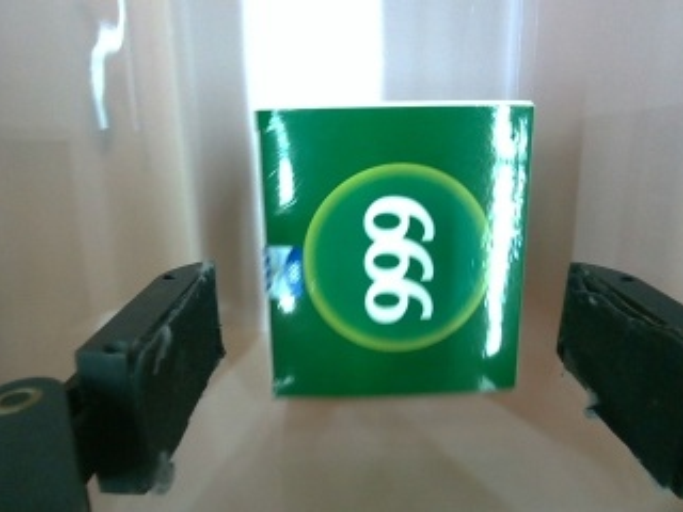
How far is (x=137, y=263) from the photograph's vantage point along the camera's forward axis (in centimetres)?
21.3

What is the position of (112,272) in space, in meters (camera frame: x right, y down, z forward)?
(-0.106, 0.007, 0.214)

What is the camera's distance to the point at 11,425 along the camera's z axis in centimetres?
5.8

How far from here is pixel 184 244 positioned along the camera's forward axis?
0.695ft

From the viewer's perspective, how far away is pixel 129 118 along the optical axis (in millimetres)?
200

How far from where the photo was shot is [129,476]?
0.069 meters

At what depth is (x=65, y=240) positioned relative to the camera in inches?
8.34

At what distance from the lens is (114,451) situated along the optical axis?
68 millimetres

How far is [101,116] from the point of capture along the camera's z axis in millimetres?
199

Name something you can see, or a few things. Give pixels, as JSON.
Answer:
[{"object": "green box", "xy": [391, 280]}]
